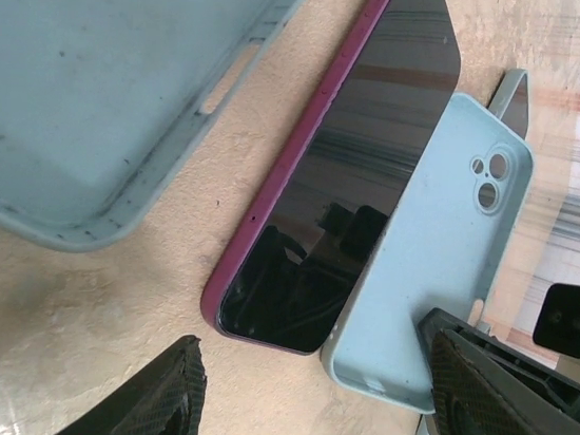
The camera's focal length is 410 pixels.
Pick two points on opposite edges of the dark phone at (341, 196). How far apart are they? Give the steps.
Actual size ~ 14.6 cm
Opposite edges: (261, 341), (446, 7)
Size in pixels = sqrt((446 - 261)**2 + (341 - 7)**2) = 382 px
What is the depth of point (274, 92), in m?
0.119
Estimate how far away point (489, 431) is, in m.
0.067
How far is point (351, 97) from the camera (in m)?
0.136
